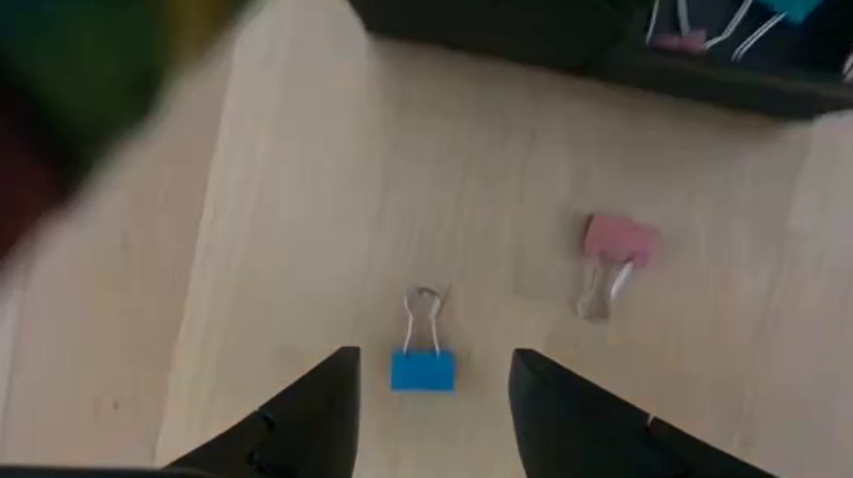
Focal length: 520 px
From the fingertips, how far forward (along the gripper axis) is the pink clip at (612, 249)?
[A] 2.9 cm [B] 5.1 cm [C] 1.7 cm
A
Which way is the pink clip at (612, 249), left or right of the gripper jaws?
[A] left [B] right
B
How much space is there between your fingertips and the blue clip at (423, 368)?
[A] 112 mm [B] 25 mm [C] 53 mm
B
